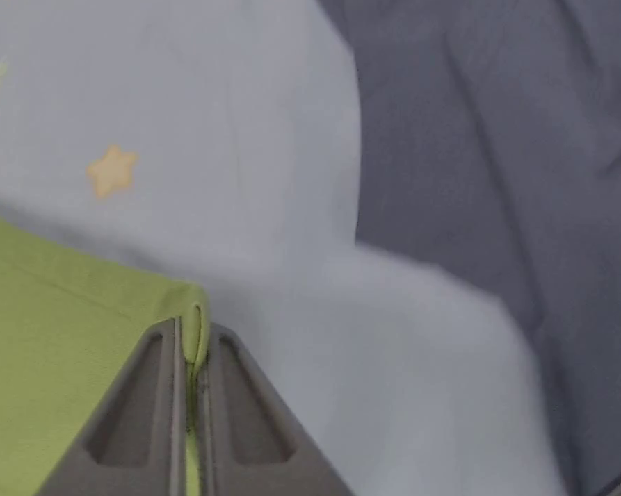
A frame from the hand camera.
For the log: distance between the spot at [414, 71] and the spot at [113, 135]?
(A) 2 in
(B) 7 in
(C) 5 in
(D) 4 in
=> (B) 7 in
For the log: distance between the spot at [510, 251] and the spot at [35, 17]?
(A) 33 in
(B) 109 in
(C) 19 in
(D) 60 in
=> (C) 19 in
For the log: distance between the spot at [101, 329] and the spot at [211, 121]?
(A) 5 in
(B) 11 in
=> (A) 5 in
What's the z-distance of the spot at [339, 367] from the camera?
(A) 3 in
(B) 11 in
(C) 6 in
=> (C) 6 in
